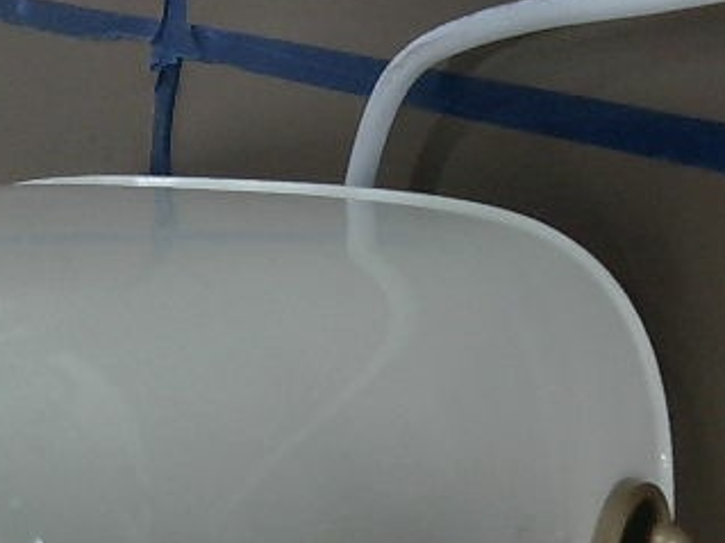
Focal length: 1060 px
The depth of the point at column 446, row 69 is 25.5 cm.
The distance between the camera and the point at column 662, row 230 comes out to 22.0 cm.
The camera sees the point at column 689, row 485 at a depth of 22.1 cm.
